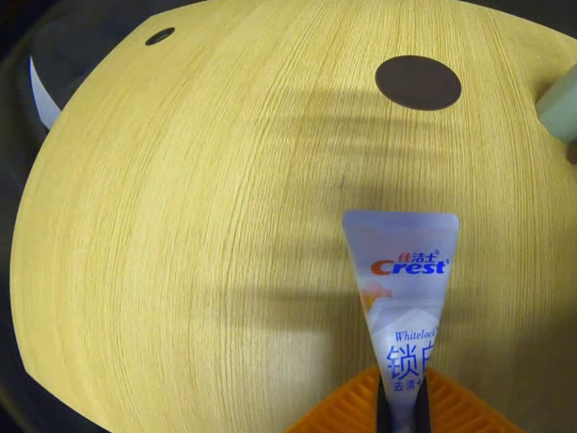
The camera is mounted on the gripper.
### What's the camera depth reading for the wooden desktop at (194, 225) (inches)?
about 9 in

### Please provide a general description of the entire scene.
A gripper with orange fingers holds a white Crest tube over a light, wood-grained tabletop. Two dark, flat, round shapes are visible toward the far side of the surface, and part of a pale green object appears at the right edge. The area beyond the tabletop is dark.

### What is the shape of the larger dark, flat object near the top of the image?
Round, like a disc

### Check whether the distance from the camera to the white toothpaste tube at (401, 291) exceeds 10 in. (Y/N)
N

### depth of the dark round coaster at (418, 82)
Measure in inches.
about 10 in

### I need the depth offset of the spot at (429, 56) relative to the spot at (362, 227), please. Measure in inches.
about 6 in

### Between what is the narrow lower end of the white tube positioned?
Between the gripper's fingers

